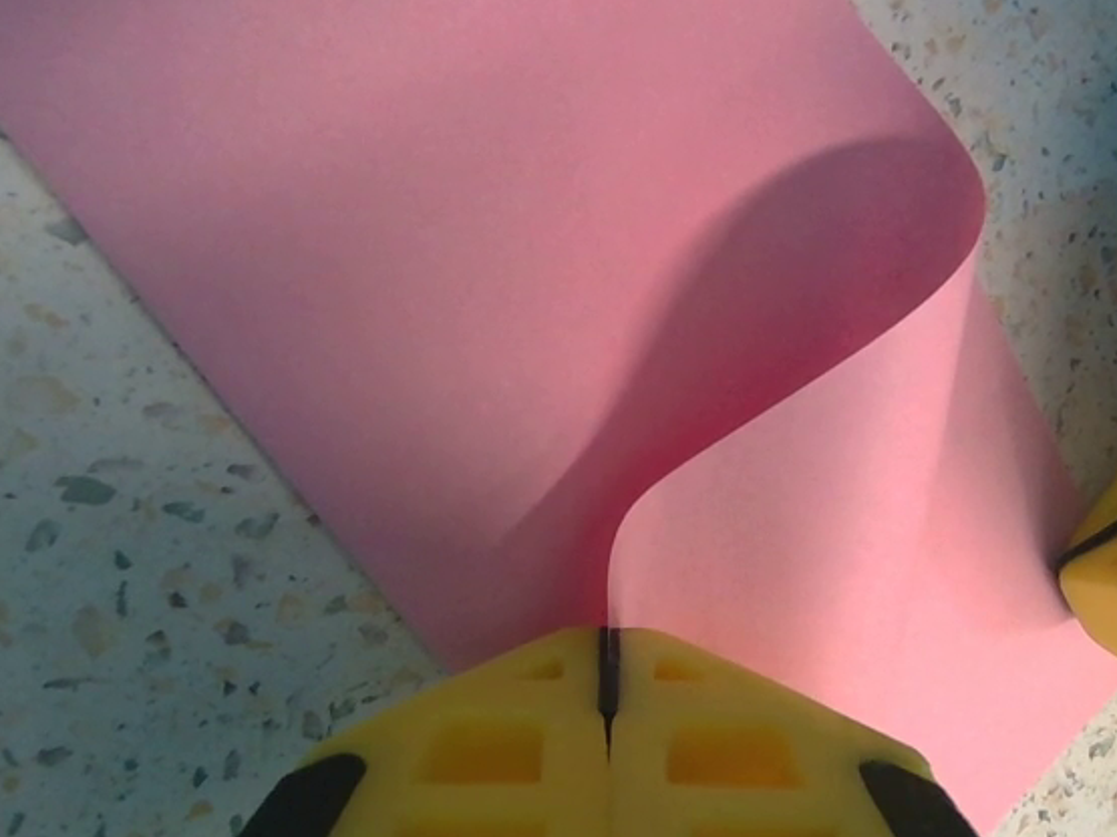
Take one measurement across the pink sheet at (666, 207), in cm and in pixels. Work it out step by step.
Real size ≈ 9.6 cm
Edge pixels: (308, 500), (873, 39)
Apparent size = √((873 − 308)² + (500 − 39)²) = 729 px
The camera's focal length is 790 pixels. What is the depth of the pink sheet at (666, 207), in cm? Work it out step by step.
Depth = focal length × real size / apparent size = 790 × 9.6 / 729 = 10.4 cm
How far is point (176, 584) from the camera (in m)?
0.08
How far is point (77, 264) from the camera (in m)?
0.08
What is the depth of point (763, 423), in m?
0.11
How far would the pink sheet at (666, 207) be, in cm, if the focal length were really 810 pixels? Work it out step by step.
Depth = focal length × real size / apparent size = 810 × 9.6 / 729 = 10.7 cm
